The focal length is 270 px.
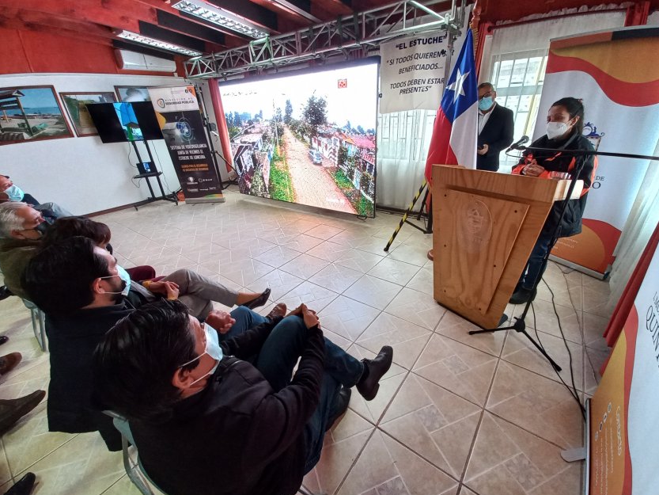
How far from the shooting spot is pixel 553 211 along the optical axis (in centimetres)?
175

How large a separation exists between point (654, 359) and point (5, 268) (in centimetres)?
316

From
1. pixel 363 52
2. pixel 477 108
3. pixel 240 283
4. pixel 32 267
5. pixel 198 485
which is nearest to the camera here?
pixel 198 485

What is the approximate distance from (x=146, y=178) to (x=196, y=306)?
5.22m

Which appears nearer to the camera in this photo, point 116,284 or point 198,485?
point 198,485

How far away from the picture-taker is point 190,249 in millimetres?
3674

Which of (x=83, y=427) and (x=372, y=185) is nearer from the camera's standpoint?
(x=83, y=427)

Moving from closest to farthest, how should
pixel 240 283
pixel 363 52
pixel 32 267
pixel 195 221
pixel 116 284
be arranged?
pixel 32 267
pixel 116 284
pixel 240 283
pixel 363 52
pixel 195 221

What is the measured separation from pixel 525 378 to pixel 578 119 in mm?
1707

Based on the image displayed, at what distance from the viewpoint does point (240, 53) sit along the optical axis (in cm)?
473

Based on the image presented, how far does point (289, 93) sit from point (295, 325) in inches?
151

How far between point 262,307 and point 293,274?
578 mm

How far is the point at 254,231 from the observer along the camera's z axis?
4113 millimetres

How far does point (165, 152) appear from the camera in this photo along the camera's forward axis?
6222 millimetres

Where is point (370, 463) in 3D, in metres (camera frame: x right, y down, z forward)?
(0.20, 1.07, 1.35)

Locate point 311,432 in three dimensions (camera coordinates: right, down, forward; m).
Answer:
(-0.07, 0.70, 1.03)

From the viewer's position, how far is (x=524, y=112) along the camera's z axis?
3.04 meters

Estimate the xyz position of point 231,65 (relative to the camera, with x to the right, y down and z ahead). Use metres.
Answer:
(-1.91, -3.54, 5.08)

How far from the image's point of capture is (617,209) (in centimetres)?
240

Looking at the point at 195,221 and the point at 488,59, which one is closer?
the point at 488,59

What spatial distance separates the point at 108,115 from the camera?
4912 millimetres

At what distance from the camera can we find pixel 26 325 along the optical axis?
8.00ft

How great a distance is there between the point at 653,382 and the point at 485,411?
909mm
